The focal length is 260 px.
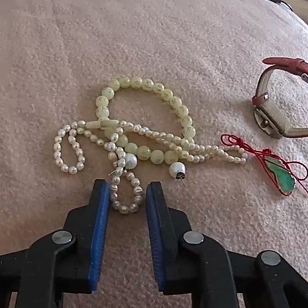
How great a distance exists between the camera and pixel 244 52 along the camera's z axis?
0.721 ft

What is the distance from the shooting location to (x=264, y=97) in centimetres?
18.0

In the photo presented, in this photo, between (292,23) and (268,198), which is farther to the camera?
(292,23)

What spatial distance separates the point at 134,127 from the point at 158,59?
0.070m

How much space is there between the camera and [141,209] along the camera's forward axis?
0.124 metres

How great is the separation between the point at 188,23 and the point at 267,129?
0.126 metres

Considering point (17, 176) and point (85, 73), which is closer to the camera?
point (17, 176)

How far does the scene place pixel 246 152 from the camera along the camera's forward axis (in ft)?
0.523

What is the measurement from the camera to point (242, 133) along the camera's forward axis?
16.7 centimetres

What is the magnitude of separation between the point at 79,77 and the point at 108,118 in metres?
0.038

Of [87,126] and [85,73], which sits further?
[85,73]

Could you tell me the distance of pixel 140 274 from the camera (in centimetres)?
10.8

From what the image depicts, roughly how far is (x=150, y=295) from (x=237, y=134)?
0.113 meters

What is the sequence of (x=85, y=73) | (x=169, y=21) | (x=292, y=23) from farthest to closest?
(x=292, y=23) > (x=169, y=21) > (x=85, y=73)

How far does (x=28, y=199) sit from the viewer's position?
0.110 metres

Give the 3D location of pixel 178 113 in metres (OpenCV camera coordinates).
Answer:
(0.015, -0.025, 0.158)

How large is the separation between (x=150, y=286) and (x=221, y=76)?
0.156 metres

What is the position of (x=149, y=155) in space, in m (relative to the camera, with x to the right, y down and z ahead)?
(-0.003, 0.001, 0.138)

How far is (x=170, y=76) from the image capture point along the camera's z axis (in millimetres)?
175

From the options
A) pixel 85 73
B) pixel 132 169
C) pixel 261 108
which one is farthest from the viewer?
pixel 261 108

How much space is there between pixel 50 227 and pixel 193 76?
0.458 feet

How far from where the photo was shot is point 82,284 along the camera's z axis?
0.217ft

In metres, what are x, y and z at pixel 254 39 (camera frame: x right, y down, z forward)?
(0.112, -0.119, 0.242)
